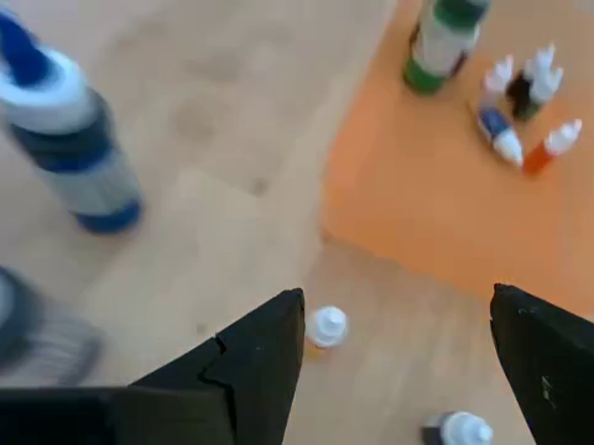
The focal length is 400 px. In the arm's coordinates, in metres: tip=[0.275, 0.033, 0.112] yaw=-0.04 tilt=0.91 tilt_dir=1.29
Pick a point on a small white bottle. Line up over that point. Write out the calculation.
Small white bottle: pixel (326, 325)
Spot straight below the gripper: (312, 371)
Offset right in the image ≈ -0.004 m
Offset up in the image ≈ 0.013 m
Image right, in the arm's axes = (cos(yaw), sin(yaw)) = (cos(-0.04), sin(-0.04)) = (0.999, -0.040)
Image up, in the arm's axes = (-sin(yaw), cos(yaw)) = (0.040, 0.999)
Move = offset right × image right + offset up × image up = -0.004 × (0.999, -0.040) + 0.013 × (0.040, 0.999) = (-0.003, 0.013) m
Goal = tip + move = (0.275, 0.033) + (-0.003, 0.013) = (0.272, 0.046) m
Distance to move = √((-0.003)² + 0.013²) = 0.013 m
Lined up to begin with (within 0.02 m)? 0.013 < 0.02, so yes
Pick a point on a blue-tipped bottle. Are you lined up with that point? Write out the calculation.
Blue-tipped bottle: pixel (53, 110)
Spot straight below the gripper: (312, 371)
Offset right in the image ≈ -0.112 m
Offset up in the image ≈ 0.064 m
Image right, in the arm's axes = (cos(yaw), sin(yaw)) = (cos(-0.04), sin(-0.04)) = (0.999, -0.040)
Image up, in the arm's axes = (-sin(yaw), cos(yaw)) = (0.040, 0.999)
Move = offset right × image right + offset up × image up = -0.112 × (0.999, -0.040) + 0.064 × (0.040, 0.999) = (-0.109, 0.068) m
Goal = tip + move = (0.275, 0.033) + (-0.109, 0.068) = (0.166, 0.101) m
Distance to move = √((-0.109)² + 0.068²) = 0.128 m
Lined up (within 0.02 m)? 0.128 ≥ 0.02, so no
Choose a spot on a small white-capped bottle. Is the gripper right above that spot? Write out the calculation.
Small white-capped bottle: pixel (557, 144)
Spot straight below the gripper: (312, 371)
Offset right in the image ≈ 0.160 m
Offset up in the image ≈ 0.157 m
Image right, in the arm's axes = (cos(yaw), sin(yaw)) = (cos(-0.04), sin(-0.04)) = (0.999, -0.040)
Image up, in the arm's axes = (-sin(yaw), cos(yaw)) = (0.040, 0.999)
Move = offset right × image right + offset up × image up = 0.160 × (0.999, -0.040) + 0.157 × (0.040, 0.999) = (0.166, 0.150) m
Goal = tip + move = (0.275, 0.033) + (0.166, 0.150) = (0.441, 0.183) m
Distance to move = √(0.166² + 0.150²) = 0.224 m
Lined up (within 0.02 m)? 0.224 ≥ 0.02, so no
